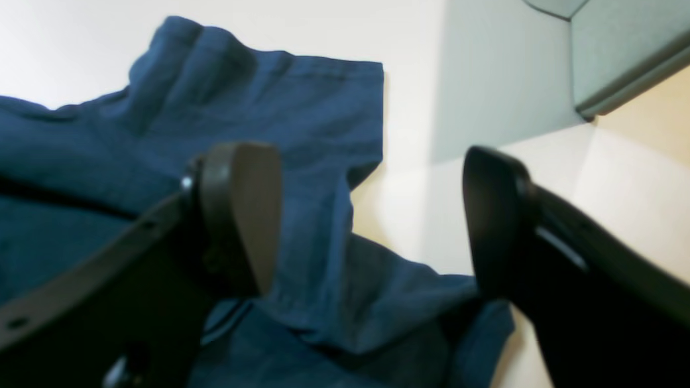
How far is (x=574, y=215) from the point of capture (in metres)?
0.072

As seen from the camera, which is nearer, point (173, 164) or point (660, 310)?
point (660, 310)

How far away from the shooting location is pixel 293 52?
0.856ft

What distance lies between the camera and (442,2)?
0.304 metres

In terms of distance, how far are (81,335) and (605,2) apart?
0.379m

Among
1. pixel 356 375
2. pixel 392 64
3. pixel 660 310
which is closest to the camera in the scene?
pixel 660 310

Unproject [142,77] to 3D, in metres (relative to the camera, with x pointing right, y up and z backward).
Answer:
(-0.113, 0.066, -0.214)

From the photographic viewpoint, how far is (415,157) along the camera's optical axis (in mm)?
255

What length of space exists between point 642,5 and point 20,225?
1.341 ft

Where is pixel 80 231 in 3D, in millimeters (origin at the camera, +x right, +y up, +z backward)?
(-140, -20, -202)

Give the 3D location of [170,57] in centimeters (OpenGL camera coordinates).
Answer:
(-10.1, 7.9, -21.9)

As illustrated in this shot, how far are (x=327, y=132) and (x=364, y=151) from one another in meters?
0.028

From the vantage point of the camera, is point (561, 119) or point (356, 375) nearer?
point (356, 375)

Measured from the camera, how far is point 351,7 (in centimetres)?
28.3

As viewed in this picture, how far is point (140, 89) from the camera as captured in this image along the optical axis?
0.697 ft

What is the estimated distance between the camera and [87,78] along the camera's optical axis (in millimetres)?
229

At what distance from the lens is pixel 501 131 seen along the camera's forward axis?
277 mm

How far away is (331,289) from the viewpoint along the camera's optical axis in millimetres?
200

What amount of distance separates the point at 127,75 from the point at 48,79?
0.041 m

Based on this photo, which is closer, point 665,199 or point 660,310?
point 660,310

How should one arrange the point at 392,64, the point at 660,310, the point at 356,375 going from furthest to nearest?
the point at 392,64, the point at 356,375, the point at 660,310

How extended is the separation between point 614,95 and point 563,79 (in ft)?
0.164

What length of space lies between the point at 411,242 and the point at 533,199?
16.2 centimetres
